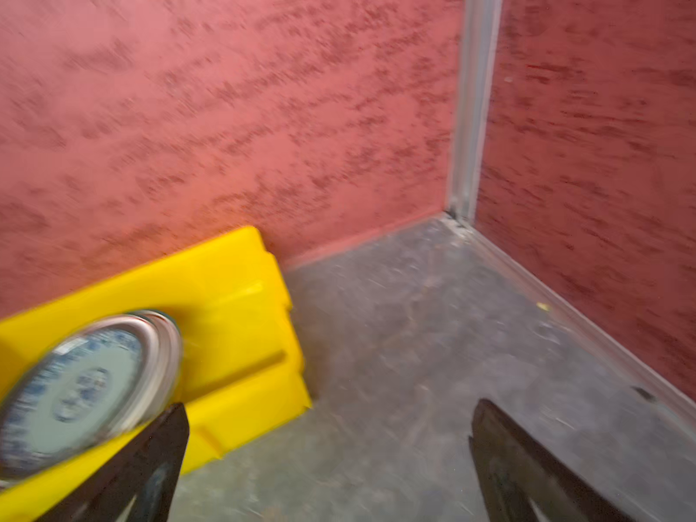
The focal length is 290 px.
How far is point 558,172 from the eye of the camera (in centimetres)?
38.8

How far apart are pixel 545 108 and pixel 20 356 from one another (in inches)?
29.09

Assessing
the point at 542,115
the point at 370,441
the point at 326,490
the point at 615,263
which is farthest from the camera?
the point at 542,115

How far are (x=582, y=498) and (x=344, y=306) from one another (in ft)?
1.172

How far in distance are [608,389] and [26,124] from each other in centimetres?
65.8

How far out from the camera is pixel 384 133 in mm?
455

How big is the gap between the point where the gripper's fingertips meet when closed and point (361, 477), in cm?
22.1

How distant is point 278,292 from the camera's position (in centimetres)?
31.5

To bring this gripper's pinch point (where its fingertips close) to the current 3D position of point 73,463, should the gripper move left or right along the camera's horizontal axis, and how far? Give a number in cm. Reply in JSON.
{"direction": "left", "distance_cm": 20.1}

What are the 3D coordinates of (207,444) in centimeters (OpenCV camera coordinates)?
(-13.2, 15.9, 26.5)

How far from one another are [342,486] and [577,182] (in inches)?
15.99

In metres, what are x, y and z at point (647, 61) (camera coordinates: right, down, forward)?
(0.264, -0.165, 0.278)

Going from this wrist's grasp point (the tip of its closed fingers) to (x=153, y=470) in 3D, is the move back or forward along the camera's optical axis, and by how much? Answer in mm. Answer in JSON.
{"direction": "back", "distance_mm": 21}

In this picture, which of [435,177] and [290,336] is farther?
[435,177]

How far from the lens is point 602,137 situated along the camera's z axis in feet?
1.084

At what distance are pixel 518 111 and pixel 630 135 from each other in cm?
13.7

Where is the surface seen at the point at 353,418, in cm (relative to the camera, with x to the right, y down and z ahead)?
(0.4, 15.3, 30.8)

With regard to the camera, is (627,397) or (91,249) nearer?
(627,397)

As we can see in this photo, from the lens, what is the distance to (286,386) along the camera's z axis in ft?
0.876

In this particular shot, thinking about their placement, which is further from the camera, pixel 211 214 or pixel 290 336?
pixel 211 214

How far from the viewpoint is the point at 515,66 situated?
39.6 centimetres

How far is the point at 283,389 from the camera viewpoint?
0.879ft

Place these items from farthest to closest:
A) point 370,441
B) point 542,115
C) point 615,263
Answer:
point 542,115 > point 615,263 > point 370,441

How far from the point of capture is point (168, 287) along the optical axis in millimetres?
403

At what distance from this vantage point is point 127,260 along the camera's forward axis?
416mm

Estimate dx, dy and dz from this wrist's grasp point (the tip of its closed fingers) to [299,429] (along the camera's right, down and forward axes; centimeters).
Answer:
(-4.5, 11.5, 20.9)

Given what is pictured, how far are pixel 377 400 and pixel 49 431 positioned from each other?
335mm
